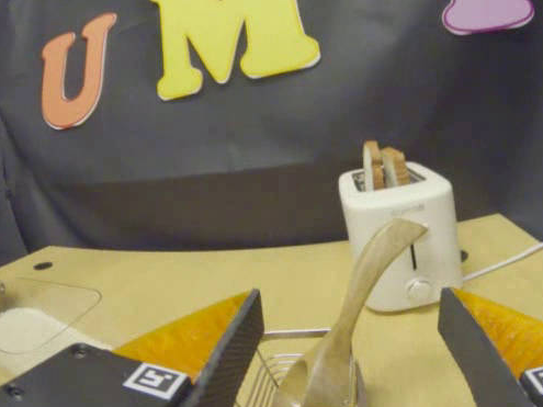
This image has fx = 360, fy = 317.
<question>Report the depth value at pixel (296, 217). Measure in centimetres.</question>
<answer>67.0 centimetres</answer>
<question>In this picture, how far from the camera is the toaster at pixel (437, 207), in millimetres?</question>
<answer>357 millimetres</answer>
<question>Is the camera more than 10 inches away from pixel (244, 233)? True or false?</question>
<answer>True</answer>
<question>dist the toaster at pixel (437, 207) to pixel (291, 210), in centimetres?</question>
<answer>34.0 centimetres</answer>
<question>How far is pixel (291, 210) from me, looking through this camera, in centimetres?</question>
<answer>66.7 centimetres</answer>
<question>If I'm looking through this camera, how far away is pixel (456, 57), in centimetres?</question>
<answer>46.3 centimetres</answer>
